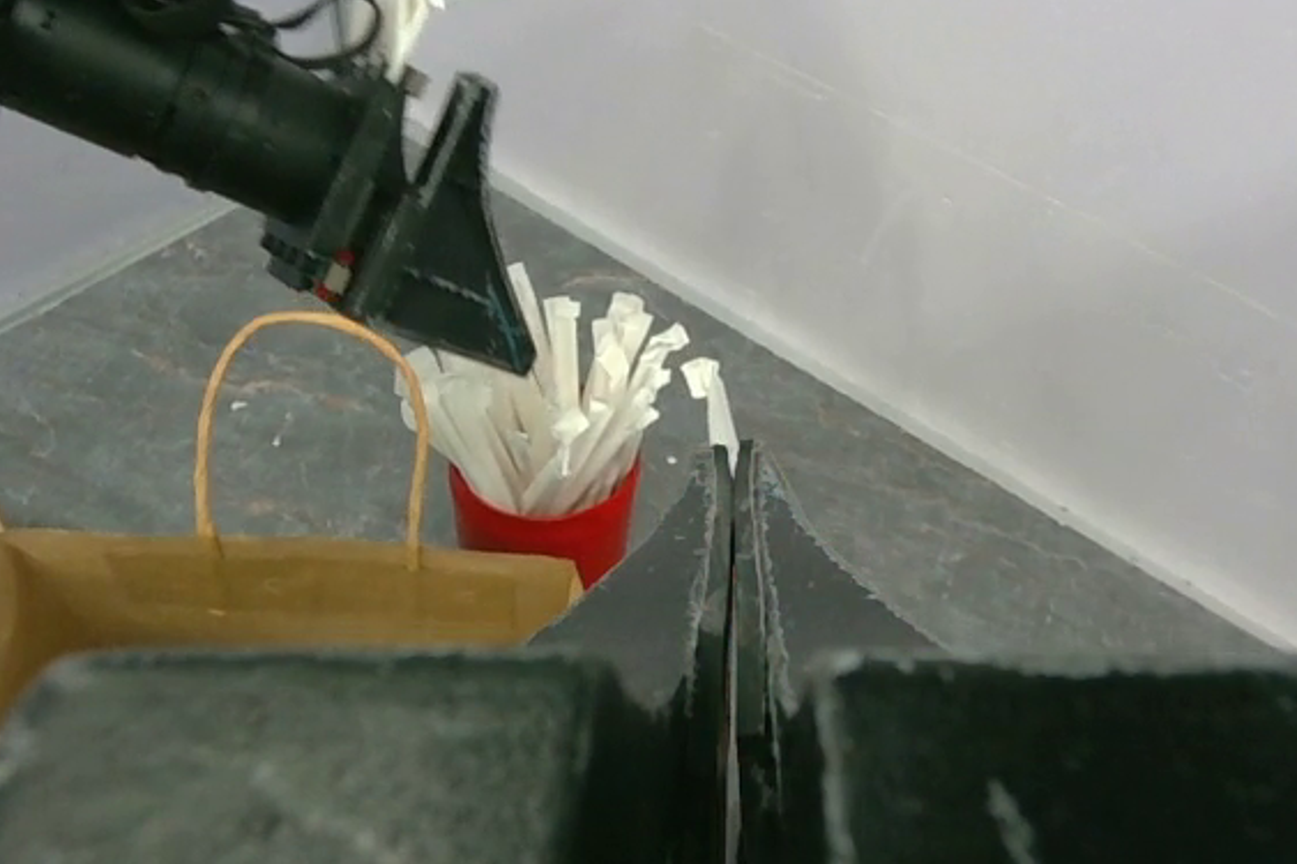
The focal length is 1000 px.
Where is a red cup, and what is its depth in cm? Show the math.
Position in the image: (583, 535)
Opposite edges: (457, 531), (629, 523)
Size in the image = √((629 − 457)² + (531 − 523)²) = 172 px
Real size ≈ 9.8 cm
Distance = focal length × real size / size in the image = 1000 × 9.8 / 172 = 57.0 cm
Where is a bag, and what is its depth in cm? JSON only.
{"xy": [63, 593], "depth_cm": 38.6}
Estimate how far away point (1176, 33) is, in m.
0.574
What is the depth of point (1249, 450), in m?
0.689
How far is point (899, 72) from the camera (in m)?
0.686
